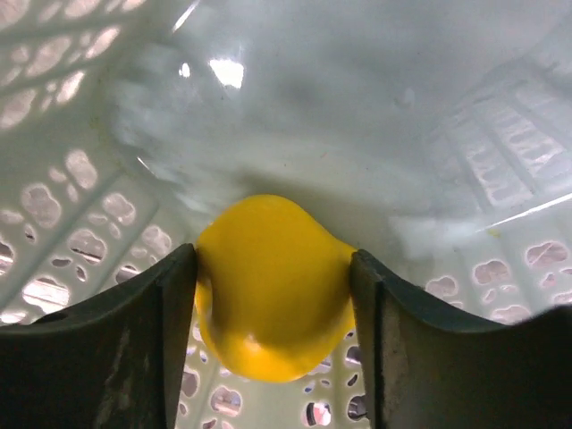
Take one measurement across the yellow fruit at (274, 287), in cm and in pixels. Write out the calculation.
True size ≈ 7.0 cm
Opposite edges: (273, 382), (276, 196)
Size in pixels = √((276 − 273)² + (382 − 196)²) = 186 px
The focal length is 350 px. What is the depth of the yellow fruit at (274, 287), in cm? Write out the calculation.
Depth = focal length × true size / size in pixels = 350 × 7.0 / 186 = 13.2 cm
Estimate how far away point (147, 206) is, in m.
0.184
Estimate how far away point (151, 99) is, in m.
0.144
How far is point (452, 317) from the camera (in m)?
0.074
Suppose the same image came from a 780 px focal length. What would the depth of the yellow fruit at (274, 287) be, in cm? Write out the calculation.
Depth = focal length × true size / size in pixels = 780 × 7.0 / 186 = 29.4 cm
